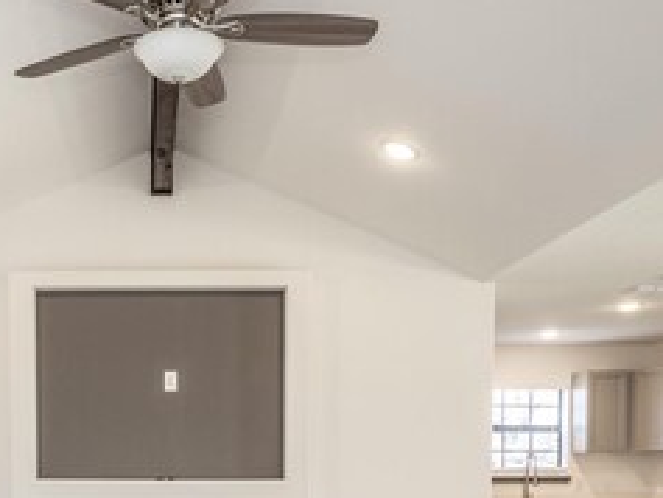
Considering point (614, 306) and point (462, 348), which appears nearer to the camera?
point (462, 348)

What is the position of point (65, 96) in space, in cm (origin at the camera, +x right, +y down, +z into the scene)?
(-136, -76, 361)

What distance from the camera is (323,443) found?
458 cm

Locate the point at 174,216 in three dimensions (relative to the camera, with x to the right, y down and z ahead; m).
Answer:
(-1.06, -0.20, 4.72)

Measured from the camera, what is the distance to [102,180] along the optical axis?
468 cm

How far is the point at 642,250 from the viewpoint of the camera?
4.54 meters

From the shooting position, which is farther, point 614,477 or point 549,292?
point 614,477

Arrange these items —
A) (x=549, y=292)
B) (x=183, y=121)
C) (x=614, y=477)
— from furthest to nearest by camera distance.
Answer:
1. (x=614, y=477)
2. (x=549, y=292)
3. (x=183, y=121)

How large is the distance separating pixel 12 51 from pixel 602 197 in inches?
105

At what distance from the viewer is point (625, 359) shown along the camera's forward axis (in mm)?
7736

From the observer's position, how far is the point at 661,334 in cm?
732

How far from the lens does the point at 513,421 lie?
7505 millimetres

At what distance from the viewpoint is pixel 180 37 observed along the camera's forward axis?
211 cm

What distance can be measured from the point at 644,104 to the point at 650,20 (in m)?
0.41

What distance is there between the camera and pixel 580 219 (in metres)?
3.84

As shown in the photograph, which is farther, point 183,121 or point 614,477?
point 614,477

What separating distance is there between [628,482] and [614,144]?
5266 mm

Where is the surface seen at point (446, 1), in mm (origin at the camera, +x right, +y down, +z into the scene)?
(345, -813, 2764)

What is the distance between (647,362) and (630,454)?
2.98ft

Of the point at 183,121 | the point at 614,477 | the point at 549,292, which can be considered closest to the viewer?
the point at 183,121

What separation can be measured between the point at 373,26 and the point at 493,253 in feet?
7.79

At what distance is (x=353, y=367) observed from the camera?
15.5ft

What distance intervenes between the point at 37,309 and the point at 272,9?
8.00 ft
